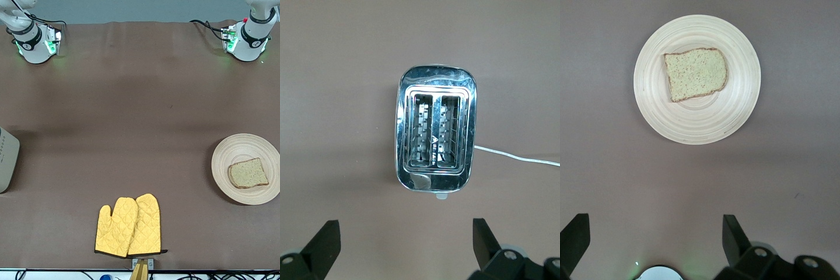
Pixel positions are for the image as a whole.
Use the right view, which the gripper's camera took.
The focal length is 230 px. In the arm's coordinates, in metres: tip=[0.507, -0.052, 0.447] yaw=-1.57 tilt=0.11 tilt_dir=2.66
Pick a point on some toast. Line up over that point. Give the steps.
Toast: pixel (696, 73)
Where the gripper would land: (675, 135)
Gap right in the image ~ 0.054 m
Gap up in the image ~ 0.152 m
Image right, in the arm's axes = (cos(yaw), sin(yaw)) = (cos(-1.57), sin(-1.57)) = (0.001, -1.000)
Image up, in the arm's axes = (-sin(yaw), cos(yaw)) = (1.000, 0.001)
Move = gap right * image right + gap up * image up = 0.054 * (0.001, -1.000) + 0.152 * (1.000, 0.001) = (0.152, -0.054) m
Goal = tip + move = (0.507, -0.052) + (0.152, -0.054) = (0.659, -0.106) m
Distance to move = sqrt(0.152**2 + (-0.054)**2) = 0.161 m
Lined up before moving (within 0.02 m)? 0.161 >= 0.02, so no
